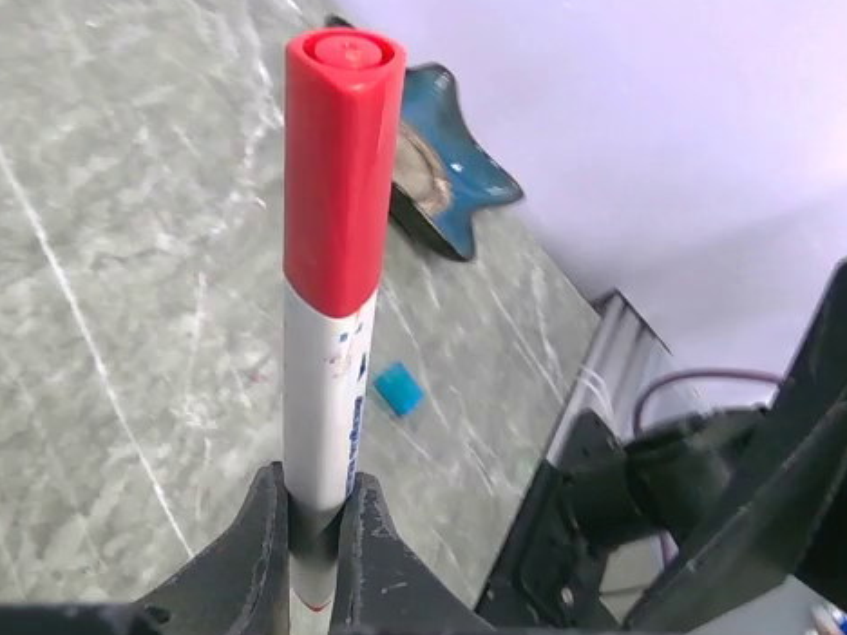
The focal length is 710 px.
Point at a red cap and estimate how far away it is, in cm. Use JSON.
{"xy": [346, 73], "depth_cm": 7.1}
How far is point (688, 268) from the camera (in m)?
0.687
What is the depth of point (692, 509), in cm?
43.3
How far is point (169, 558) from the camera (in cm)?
34.2
